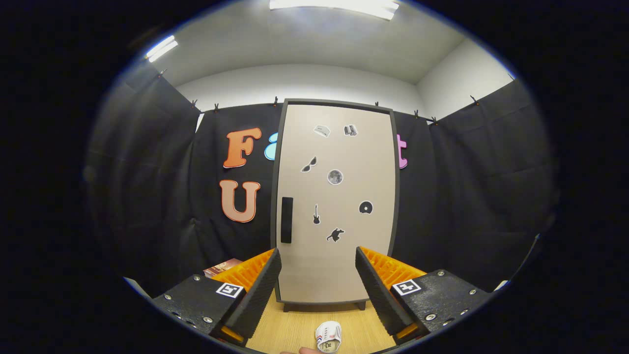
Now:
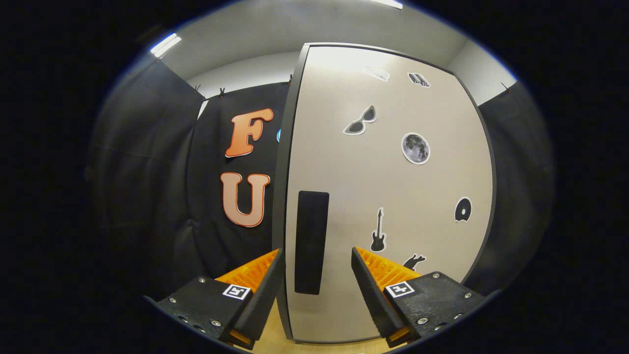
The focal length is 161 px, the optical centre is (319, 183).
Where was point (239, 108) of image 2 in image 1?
[232, 124]
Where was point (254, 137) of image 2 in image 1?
[247, 152]
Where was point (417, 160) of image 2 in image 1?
[335, 182]
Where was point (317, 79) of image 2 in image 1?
[290, 138]
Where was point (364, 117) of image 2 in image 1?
[311, 163]
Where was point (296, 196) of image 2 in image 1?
[280, 202]
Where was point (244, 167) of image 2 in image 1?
[239, 176]
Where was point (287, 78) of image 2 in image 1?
[273, 100]
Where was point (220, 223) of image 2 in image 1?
[218, 221]
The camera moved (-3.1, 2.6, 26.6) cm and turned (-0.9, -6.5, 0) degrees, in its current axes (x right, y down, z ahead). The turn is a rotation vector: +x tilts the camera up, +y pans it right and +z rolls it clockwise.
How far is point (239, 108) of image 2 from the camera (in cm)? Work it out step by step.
Match in image 1: (232, 124)
Lens distortion: too large to triangulate
Depth by eye ≈ 85.1 cm
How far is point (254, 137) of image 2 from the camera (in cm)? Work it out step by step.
Match in image 1: (247, 152)
Lens distortion: too large to triangulate
Depth by eye ≈ 78.4 cm
